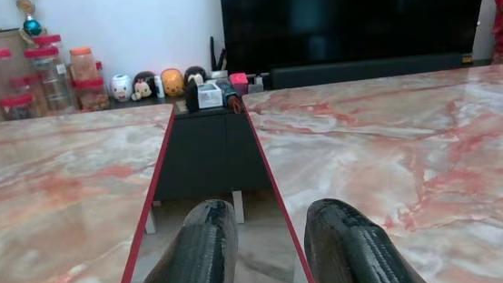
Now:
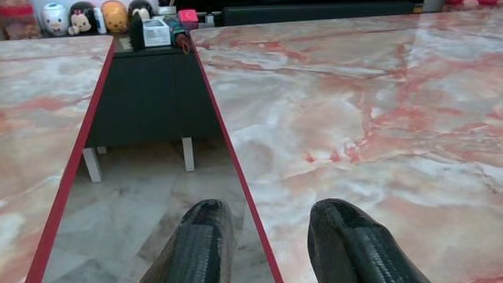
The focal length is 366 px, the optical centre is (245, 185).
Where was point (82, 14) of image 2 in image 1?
[144, 82]
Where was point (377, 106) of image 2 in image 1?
[429, 168]
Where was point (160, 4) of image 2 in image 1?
[213, 68]
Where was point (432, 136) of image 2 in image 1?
[491, 200]
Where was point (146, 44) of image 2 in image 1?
[200, 106]
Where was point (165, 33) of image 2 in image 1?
[218, 95]
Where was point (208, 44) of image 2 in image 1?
[259, 108]
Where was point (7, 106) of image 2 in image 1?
[84, 174]
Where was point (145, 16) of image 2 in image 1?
[200, 81]
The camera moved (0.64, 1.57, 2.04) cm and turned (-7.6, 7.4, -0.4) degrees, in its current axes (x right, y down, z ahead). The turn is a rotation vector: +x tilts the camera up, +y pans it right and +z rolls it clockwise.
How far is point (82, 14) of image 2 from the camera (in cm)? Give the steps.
Match in image 1: (144, 82)
Lens distortion: small
With the camera's turn undone = (144, 82) rotated by (7.6, -7.4, 0.4) degrees = (85, 20)
Parallax in y = 20 − 14 = 6 px, too small to triangulate
Estimated depth ≈ 134.9 cm
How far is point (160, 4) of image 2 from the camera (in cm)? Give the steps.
Match in image 1: (213, 68)
Lens distortion: small
With the camera's turn undone = (213, 68) rotated by (7.6, -7.4, 0.4) degrees = (162, 8)
Parallax in y = 8 − 4 = 4 px, too small to triangulate
Estimated depth ≈ 146.3 cm
